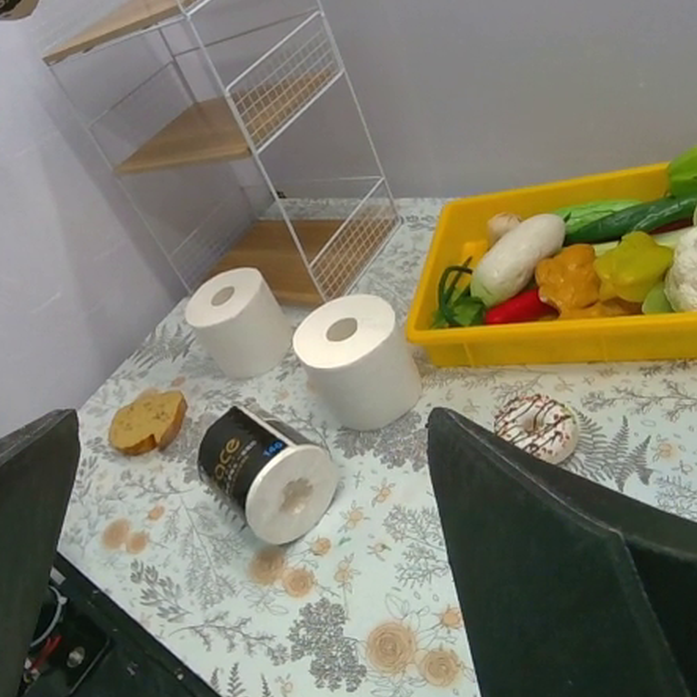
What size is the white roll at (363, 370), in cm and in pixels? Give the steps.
True size ≈ 14.2 cm
Edge pixels: (330, 303), (390, 422)
Apparent size = √((390 − 330)² + (422 − 303)²) = 133 px
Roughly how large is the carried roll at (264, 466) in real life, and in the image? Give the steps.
True size ≈ 13.8 cm
Edge pixels: (218, 420), (318, 520)
Apparent size = √((318 − 218)² + (520 − 420)²) = 141 px
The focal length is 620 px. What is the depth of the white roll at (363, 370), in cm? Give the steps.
Depth = focal length × true size / apparent size = 620 × 14.2 / 133 = 66.2 cm
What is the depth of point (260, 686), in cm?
51.5
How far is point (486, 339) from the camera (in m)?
0.601
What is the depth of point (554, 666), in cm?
8.5
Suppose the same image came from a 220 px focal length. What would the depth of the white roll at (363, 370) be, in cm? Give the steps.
Depth = focal length × true size / apparent size = 220 × 14.2 / 133 = 23.5 cm
